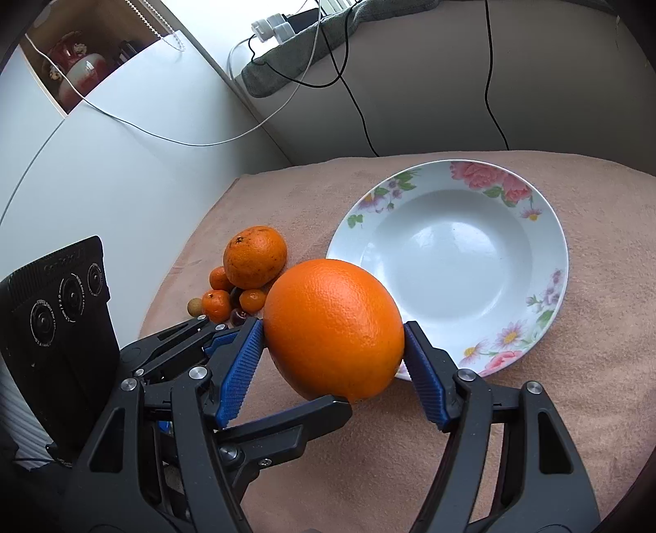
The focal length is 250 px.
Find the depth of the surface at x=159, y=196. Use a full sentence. Measured from the camera, the surface at x=159, y=196 is 15.4 inches away.
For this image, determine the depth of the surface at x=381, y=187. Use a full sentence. Judging by eye, the surface at x=381, y=187 is 8.6 inches from the camera.
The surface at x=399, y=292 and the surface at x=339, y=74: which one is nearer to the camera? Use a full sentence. In the comparison between the surface at x=399, y=292 and the surface at x=339, y=74, the closer to the camera is the surface at x=399, y=292.
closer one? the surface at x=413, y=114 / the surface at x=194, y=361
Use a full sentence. Comparing the surface at x=413, y=114 and the surface at x=194, y=361, the smaller distance from the camera belongs to the surface at x=194, y=361.
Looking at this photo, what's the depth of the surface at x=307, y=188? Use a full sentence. The image puts the surface at x=307, y=188 at a depth of 13.4 inches.
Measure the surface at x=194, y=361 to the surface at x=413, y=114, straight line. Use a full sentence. The segment joining the surface at x=194, y=361 and the surface at x=413, y=114 has a length of 17.0 inches.
